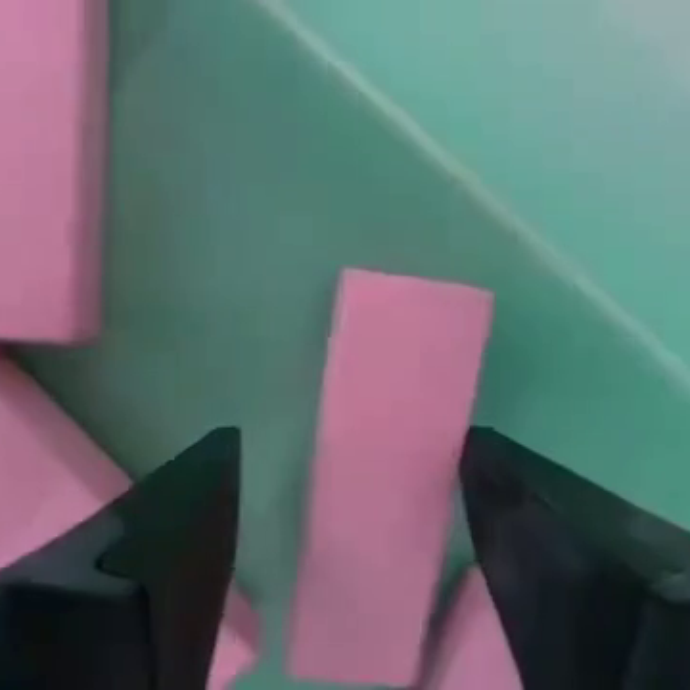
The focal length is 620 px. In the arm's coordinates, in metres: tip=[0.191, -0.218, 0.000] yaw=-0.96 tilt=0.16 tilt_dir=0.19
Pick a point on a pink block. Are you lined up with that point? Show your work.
Pink block: at (384, 470)
Going straight down, the gripper lands at: (358, 458)
Offset right in the image ≈ 0.002 m
Offset up in the image ≈ 0.001 m
Image right, in the arm's axes = (cos(yaw), sin(yaw)) = (cos(-0.96), sin(-0.96)) = (0.574, -0.819)
Image up, in the arm's axes = (-sin(yaw), cos(yaw)) = (0.819, 0.574)
Move = offset right * image right + offset up * image up = 0.002 * (0.574, -0.819) + 0.001 * (0.819, 0.574) = (0.002, -0.001) m
New position = tip + move = (0.191, -0.218) + (0.002, -0.001) = (0.193, -0.219) m
Length of the move = sqrt(0.002^2 + (-0.001)^2) = 0.002 m
Lined up (within 0.02 m)? 0.002 < 0.02, so yes
